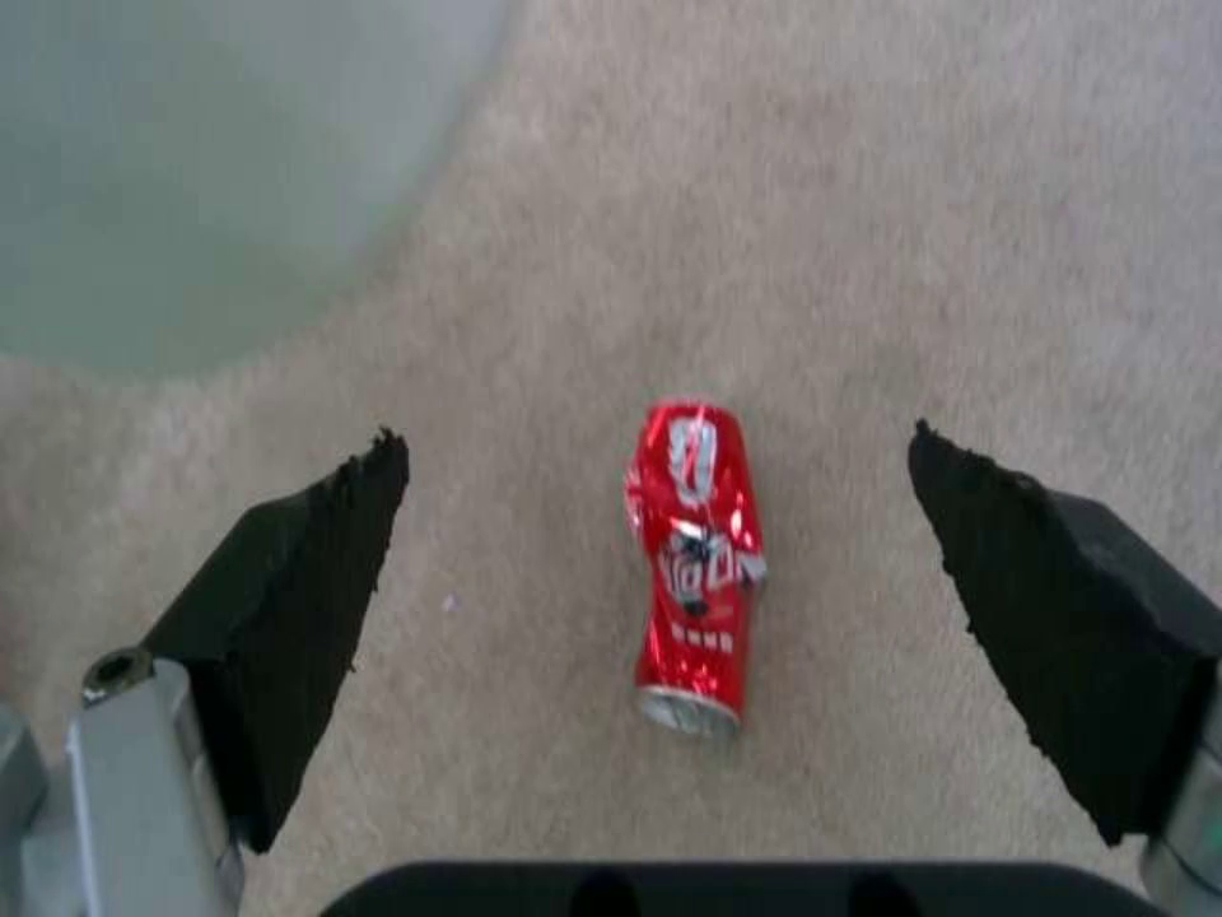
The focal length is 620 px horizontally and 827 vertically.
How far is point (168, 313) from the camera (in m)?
0.55
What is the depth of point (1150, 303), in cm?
36.9
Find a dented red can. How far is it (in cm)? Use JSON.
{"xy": [693, 567], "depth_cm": 31.4}
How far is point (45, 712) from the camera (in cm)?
41.0
